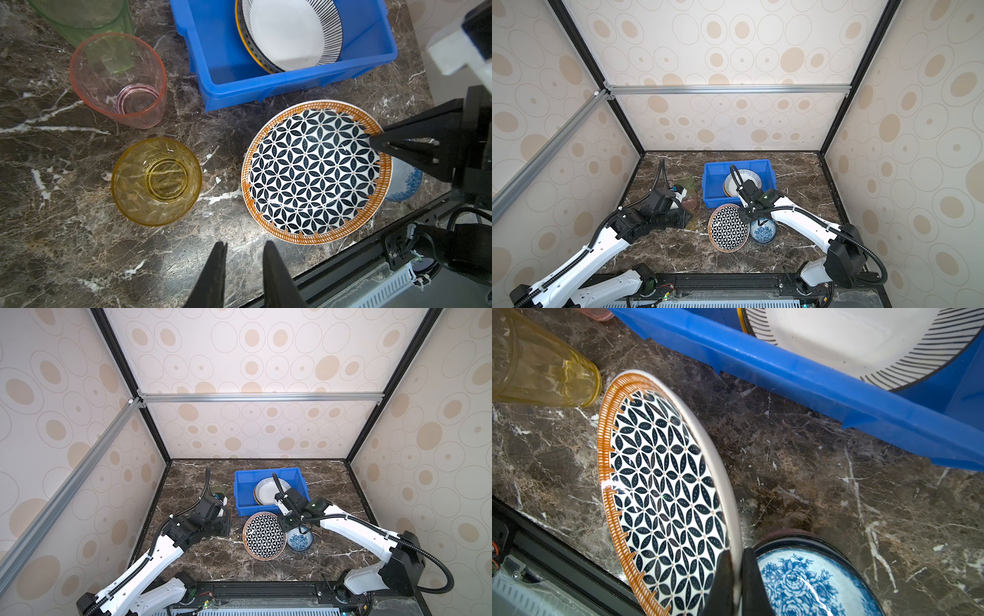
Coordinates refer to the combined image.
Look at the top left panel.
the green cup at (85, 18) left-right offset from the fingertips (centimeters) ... left: 15.4
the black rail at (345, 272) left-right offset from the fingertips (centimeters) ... right: 20.7
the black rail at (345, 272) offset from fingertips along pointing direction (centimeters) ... 14.3
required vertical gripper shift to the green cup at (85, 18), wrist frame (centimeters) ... up: 12.3
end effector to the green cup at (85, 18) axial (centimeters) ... 14.8
